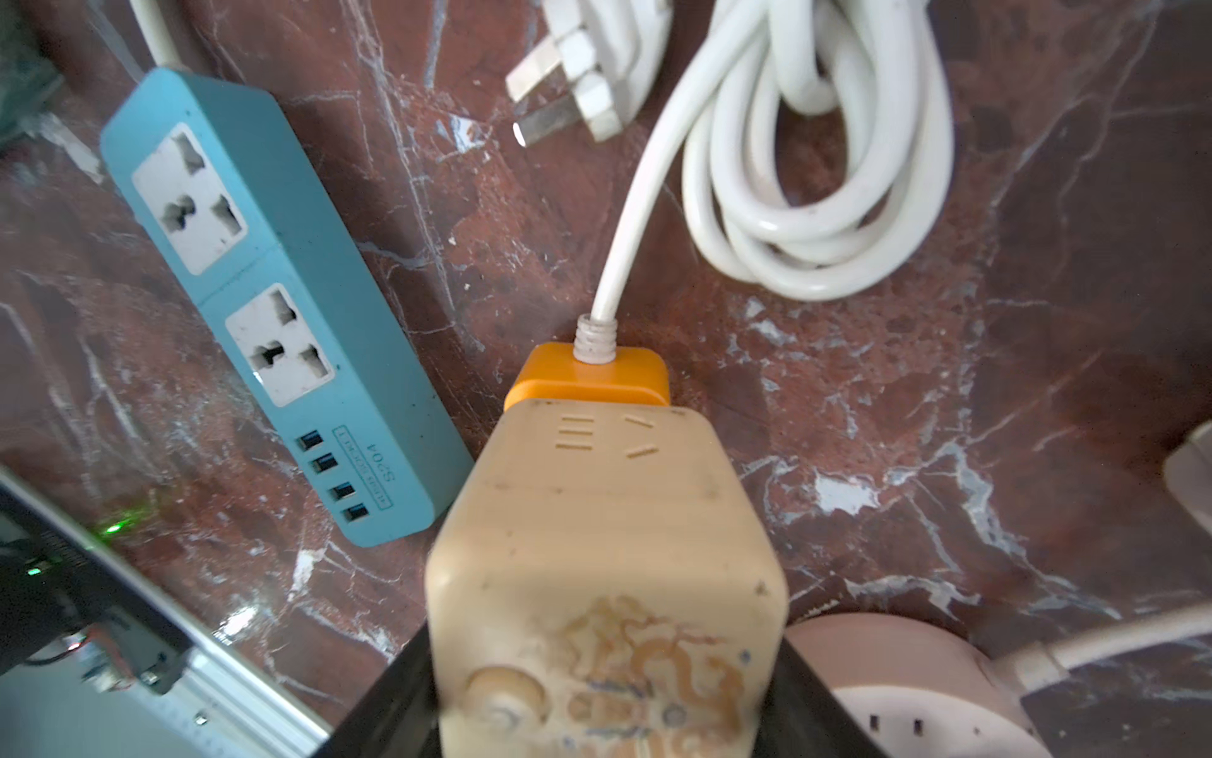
| the blue power strip near <262, 295> breadth | 2in |
| the orange socket strip near <589, 378> distance to camera | 5in |
| deeper of the beige cube adapter and the blue power strip near <262, 295> | the blue power strip |
